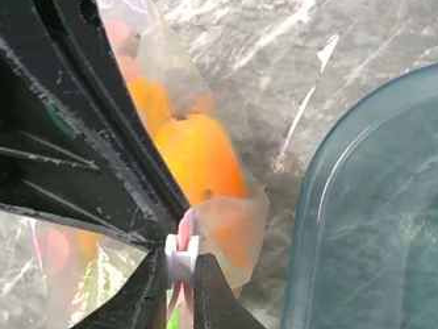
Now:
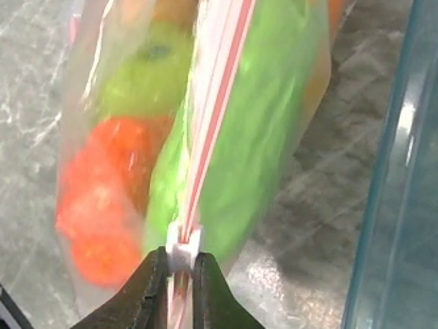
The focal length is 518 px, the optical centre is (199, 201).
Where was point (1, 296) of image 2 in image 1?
out of view
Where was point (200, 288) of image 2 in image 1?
on the gripper
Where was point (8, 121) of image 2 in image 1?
out of view
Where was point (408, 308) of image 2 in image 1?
out of view
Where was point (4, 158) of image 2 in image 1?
out of view
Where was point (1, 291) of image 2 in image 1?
out of view
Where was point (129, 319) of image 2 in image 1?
on the gripper
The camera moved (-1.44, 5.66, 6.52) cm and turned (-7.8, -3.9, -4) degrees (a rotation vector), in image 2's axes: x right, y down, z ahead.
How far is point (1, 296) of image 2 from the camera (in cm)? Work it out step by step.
Match in image 1: out of view, so can't triangulate
Estimated depth ≈ 44.2 cm
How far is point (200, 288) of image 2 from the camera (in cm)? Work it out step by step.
Match in image 1: it moves with the camera, so can't triangulate
Estimated depth ≈ 11.4 cm
